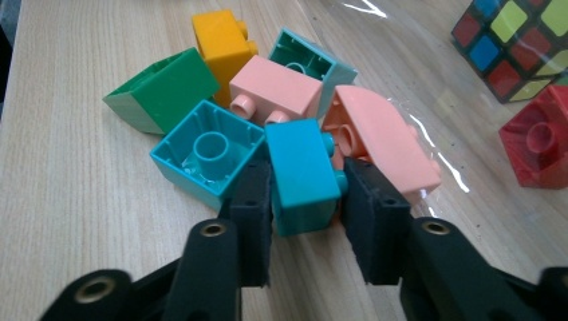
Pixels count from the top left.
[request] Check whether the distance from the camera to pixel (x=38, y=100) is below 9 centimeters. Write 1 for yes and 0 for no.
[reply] 0
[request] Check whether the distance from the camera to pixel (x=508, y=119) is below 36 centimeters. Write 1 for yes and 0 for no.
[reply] 1
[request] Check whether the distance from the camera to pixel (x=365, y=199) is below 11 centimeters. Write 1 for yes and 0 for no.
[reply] 1
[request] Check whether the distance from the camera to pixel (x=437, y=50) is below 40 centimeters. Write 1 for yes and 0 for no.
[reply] 1
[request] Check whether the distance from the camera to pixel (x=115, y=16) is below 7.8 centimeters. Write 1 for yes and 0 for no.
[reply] 0
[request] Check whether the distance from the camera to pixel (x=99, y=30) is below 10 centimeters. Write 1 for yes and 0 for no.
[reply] 0
